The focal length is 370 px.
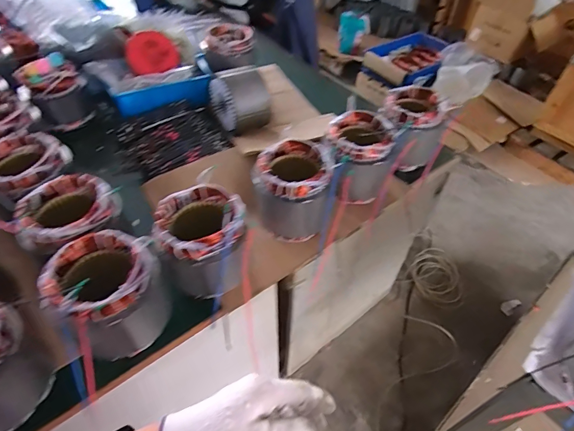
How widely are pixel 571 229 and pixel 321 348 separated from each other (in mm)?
1429

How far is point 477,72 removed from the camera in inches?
96.59

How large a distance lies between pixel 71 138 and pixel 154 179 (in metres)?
0.40

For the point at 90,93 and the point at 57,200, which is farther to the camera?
the point at 90,93

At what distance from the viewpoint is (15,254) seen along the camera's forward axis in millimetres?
738

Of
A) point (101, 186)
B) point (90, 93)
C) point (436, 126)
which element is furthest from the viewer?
point (90, 93)

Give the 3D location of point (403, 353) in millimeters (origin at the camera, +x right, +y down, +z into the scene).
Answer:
(496, 584, 1528)

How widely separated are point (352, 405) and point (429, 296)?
0.62 meters

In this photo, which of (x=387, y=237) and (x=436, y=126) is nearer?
(x=436, y=126)

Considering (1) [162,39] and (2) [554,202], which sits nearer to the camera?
(1) [162,39]

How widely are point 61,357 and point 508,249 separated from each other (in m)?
1.99

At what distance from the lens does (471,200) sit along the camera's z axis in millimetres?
2233

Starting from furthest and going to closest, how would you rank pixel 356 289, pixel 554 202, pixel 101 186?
pixel 554 202 → pixel 356 289 → pixel 101 186

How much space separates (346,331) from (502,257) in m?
0.97

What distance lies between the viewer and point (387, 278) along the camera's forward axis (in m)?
1.48

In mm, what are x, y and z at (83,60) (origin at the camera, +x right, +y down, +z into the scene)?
(-566, -434, 1051)

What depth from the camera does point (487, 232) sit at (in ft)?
6.58

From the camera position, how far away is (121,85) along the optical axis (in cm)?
107.6

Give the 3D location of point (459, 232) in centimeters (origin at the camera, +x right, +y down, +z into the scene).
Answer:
(98.6, 9.8, 203.4)

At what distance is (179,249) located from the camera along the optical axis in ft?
1.90

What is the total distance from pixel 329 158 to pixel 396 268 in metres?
0.91

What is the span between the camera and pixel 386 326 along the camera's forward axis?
1.53 meters

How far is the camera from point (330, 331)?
4.683 feet
